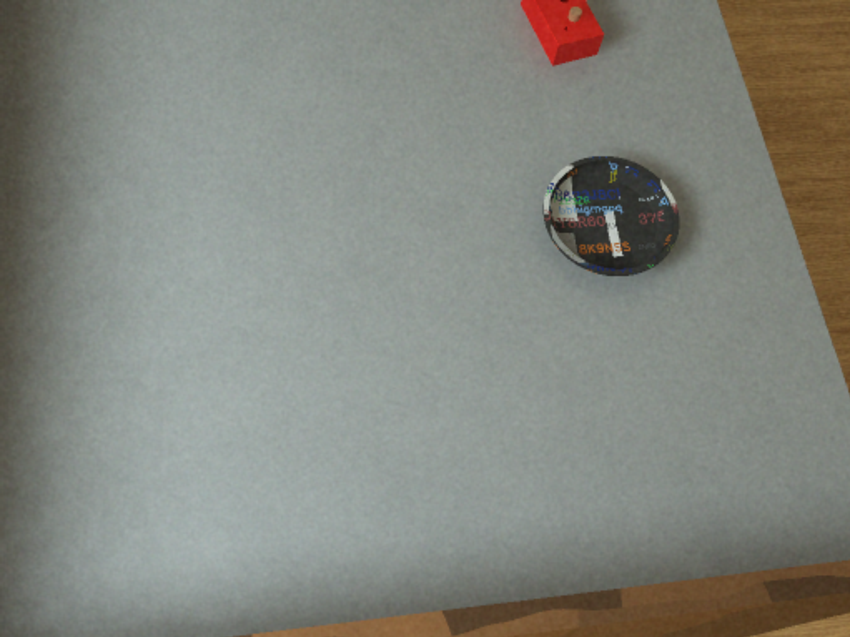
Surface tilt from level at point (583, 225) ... 0°
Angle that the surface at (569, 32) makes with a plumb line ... 89°
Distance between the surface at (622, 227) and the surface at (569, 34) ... 205 millimeters
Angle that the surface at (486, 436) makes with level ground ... 0°
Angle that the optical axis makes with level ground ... 65°
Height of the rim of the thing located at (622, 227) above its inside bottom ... 15 millimeters
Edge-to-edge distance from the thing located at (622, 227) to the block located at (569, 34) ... 123 millimeters
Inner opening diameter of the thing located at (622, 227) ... 113 millimeters
